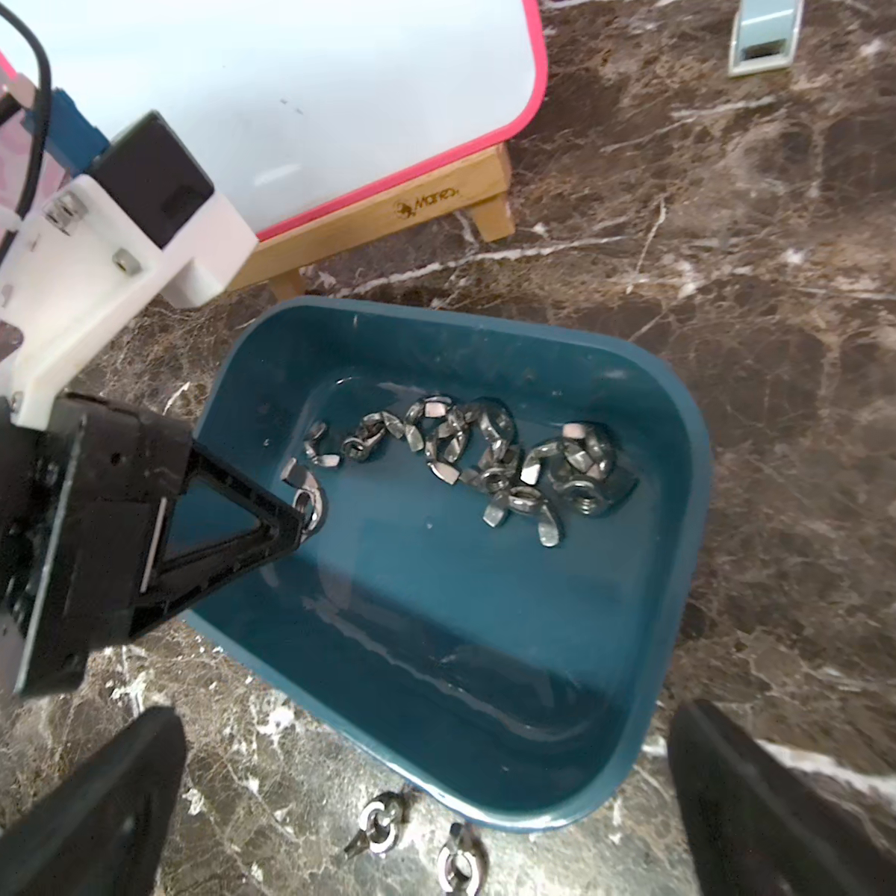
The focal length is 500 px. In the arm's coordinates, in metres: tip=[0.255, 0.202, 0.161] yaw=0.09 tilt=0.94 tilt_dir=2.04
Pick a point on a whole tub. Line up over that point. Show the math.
Whole tub: at (691, 497)
Going straight down, the gripper lands at: (569, 699)
Offset right in the image ~ 0.056 m
Offset up in the image ~ 0.058 m
Image right, in the arm's axes = (cos(yaw), sin(yaw)) = (cos(0.09), sin(0.09)) = (0.996, 0.090)
Image up, in the arm's axes = (-sin(yaw), cos(yaw)) = (-0.090, 0.996)
Move = offset right * image right + offset up * image up = 0.056 * (0.996, 0.090) + 0.058 * (-0.090, 0.996) = (0.051, 0.063) m
New position = tip + move = (0.255, 0.202) + (0.051, 0.063) = (0.306, 0.265) m
Length of the move = sqrt(0.051**2 + 0.063**2) = 0.081 m
Lined up to begin with (within 0.02 m)? 0.081 >= 0.02, so no
